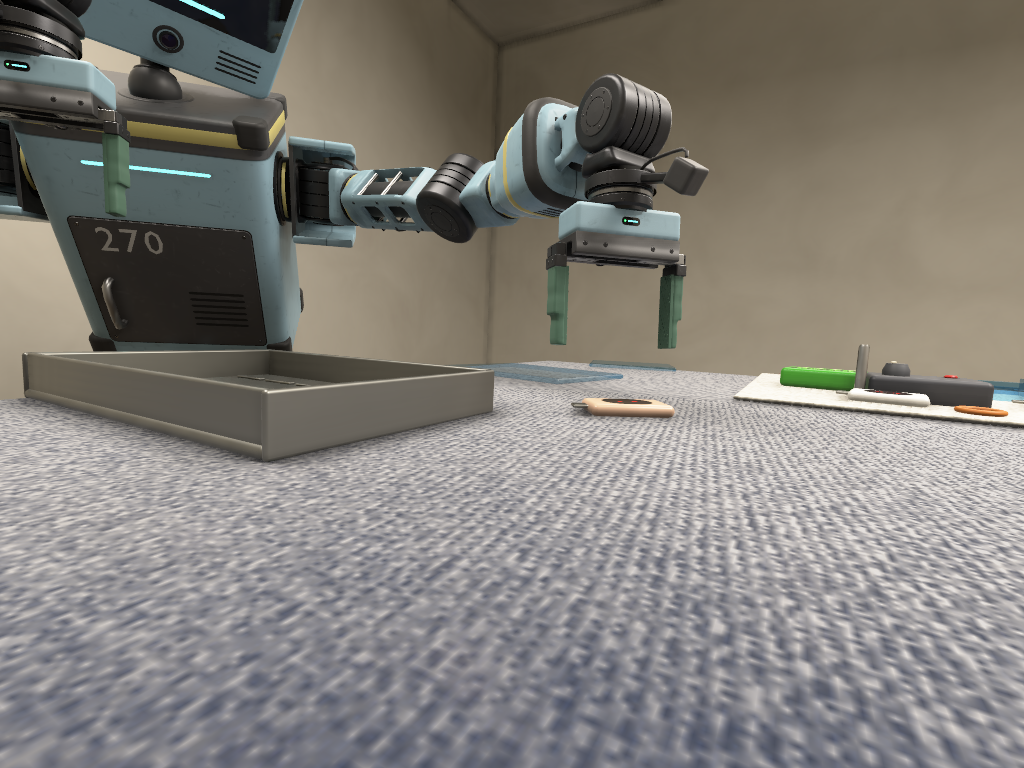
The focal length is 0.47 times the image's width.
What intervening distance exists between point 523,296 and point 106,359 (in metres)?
2.751

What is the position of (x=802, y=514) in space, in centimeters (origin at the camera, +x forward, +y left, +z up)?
(25.4, -14.8, -6.6)

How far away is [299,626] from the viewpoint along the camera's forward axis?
0.468 ft

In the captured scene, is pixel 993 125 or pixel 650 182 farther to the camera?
pixel 993 125

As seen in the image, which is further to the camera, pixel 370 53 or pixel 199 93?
pixel 370 53

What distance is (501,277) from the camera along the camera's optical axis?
326.0 centimetres

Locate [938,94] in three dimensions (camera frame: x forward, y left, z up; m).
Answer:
(2.129, -1.818, 1.234)

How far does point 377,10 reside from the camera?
229.1cm

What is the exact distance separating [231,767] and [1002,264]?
9.597 feet

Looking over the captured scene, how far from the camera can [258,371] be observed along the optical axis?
2.271 ft

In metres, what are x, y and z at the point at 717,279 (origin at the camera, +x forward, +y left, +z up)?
(2.613, -1.075, 0.547)

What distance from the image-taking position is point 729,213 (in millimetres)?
2563

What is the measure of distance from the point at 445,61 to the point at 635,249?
2.824 m

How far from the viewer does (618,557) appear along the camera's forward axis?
0.196 metres

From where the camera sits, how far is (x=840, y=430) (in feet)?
1.663

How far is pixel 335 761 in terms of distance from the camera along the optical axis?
9.9cm

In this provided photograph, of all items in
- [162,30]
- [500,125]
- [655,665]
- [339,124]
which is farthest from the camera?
[500,125]

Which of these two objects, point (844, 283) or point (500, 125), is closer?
point (844, 283)

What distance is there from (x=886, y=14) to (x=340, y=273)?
2.668m

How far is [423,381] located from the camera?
42.2 cm

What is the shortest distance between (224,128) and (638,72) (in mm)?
2637

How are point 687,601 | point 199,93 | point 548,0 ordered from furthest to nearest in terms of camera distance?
point 548,0, point 199,93, point 687,601

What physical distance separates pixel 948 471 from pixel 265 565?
0.437 meters
